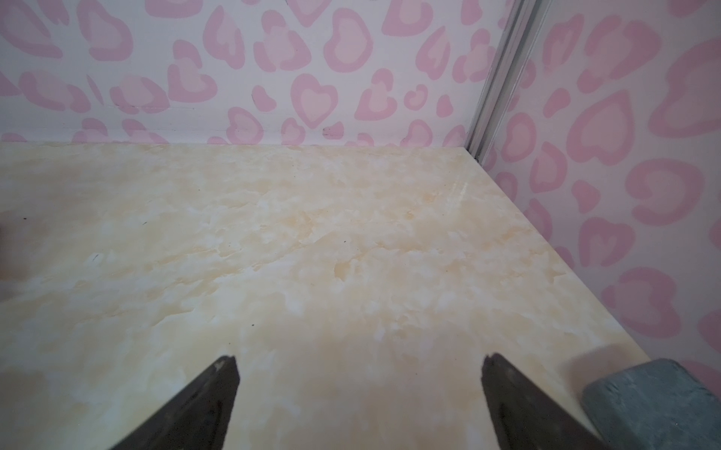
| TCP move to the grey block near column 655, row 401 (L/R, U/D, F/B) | 17.7 cm right; 6.6 cm down; 3.0 cm forward. |
